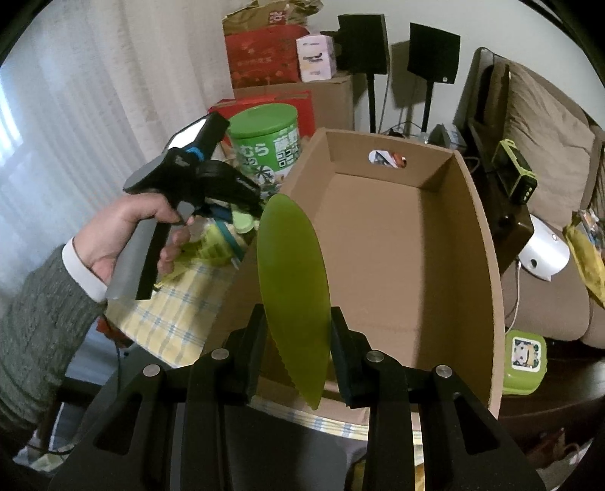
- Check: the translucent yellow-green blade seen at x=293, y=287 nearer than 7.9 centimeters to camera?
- no
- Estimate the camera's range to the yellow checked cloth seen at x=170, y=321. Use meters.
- Roughly 0.268 meters from the viewpoint.
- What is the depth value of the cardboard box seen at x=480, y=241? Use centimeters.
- Somewhere near 18.7 centimeters.
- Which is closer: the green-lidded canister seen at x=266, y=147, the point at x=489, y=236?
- The point at x=489, y=236 is closest.
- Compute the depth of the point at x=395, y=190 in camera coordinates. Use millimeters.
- It's 359 millimeters away.
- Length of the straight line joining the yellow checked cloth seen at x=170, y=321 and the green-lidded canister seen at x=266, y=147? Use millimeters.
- It comes to 259 millimeters.
